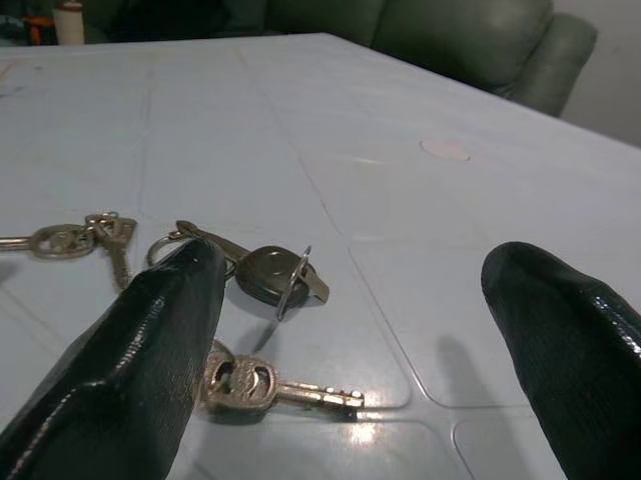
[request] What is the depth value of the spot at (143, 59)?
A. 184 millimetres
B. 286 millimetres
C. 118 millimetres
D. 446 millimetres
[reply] D.
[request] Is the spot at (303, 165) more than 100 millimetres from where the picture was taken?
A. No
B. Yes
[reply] B.
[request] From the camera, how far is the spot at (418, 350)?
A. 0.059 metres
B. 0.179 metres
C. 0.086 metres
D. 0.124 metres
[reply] B.
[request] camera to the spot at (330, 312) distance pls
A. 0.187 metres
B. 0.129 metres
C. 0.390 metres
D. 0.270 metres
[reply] A.
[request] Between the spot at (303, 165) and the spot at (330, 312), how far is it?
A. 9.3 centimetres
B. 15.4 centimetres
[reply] B.
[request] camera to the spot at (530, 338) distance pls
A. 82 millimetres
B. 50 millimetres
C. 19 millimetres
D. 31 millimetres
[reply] A.
